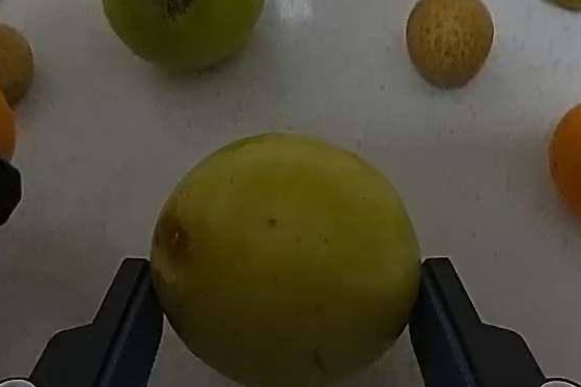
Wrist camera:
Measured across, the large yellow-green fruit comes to 4.4 cm.
